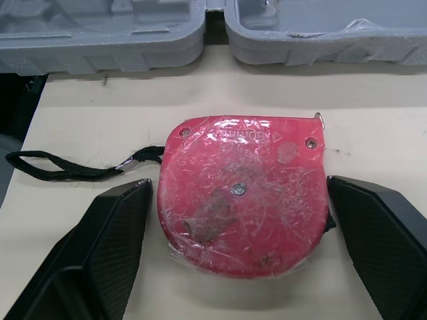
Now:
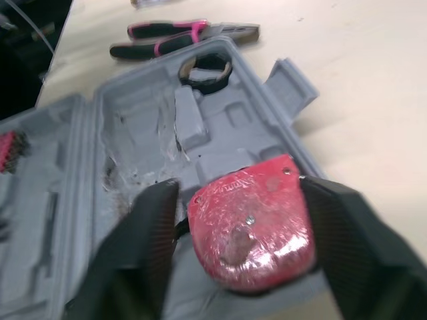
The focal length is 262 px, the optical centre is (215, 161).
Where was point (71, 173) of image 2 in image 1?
out of view
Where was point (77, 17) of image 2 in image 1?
out of view
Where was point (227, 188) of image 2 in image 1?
moved
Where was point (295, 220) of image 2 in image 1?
moved
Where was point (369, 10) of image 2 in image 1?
out of view
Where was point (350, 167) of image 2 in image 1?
out of view
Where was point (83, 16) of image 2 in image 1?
out of view
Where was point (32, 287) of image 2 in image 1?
out of view
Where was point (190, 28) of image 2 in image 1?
out of view
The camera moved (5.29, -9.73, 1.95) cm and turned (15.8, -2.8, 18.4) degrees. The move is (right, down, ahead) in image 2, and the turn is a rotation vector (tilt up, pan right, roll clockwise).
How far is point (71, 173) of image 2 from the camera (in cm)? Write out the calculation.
In image 1: out of view, so can't triangulate
Estimated depth ~ 17.0 cm
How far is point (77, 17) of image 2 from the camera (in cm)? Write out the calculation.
In image 1: out of view, so can't triangulate
Estimated depth ~ 40.2 cm
